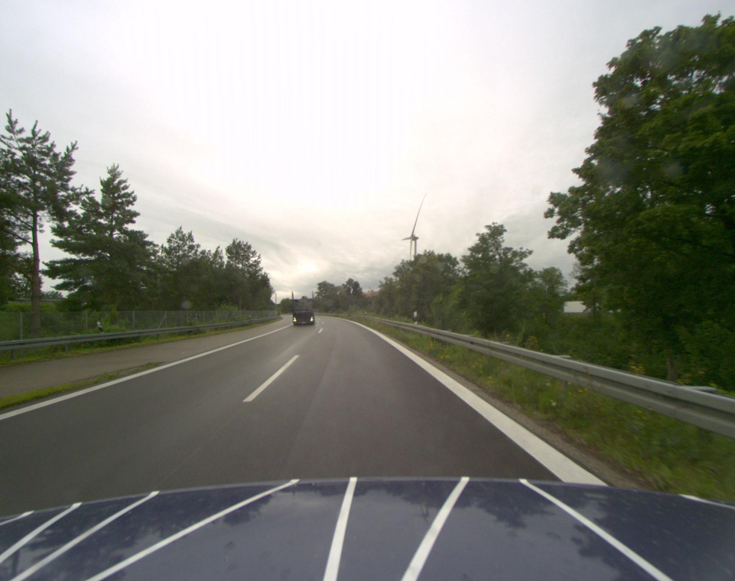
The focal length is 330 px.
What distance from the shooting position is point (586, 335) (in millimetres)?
42109

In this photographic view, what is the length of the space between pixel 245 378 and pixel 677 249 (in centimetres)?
1285

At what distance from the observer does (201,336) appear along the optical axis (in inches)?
896

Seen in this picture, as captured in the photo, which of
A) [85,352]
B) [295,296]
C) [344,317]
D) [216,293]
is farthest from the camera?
[344,317]

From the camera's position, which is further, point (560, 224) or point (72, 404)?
point (560, 224)

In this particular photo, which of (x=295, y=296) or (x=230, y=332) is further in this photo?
(x=295, y=296)

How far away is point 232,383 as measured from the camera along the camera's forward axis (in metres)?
7.82

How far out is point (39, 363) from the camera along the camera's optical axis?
11485 millimetres

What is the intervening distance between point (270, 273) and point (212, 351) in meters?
54.2

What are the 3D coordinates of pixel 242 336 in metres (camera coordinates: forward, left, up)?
(23.02, 8.92, -3.30)

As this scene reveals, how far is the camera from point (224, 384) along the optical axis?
7.62m

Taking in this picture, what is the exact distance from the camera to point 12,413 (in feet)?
19.1

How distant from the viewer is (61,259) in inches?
817

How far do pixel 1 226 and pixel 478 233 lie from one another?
32.1 m

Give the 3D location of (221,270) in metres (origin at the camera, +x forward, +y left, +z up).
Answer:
(42.31, 18.97, 2.51)

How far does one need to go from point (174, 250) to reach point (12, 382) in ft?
80.0

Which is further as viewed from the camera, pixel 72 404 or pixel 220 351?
pixel 220 351

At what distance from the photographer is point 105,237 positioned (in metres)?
22.2

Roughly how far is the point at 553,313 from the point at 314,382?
229 ft

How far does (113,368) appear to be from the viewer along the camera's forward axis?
1054cm

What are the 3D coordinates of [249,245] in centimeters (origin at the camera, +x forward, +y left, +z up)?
(5024, 1809, 676)

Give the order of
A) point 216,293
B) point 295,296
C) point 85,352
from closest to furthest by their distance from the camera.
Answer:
point 85,352 → point 295,296 → point 216,293

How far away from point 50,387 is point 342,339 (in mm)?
11606
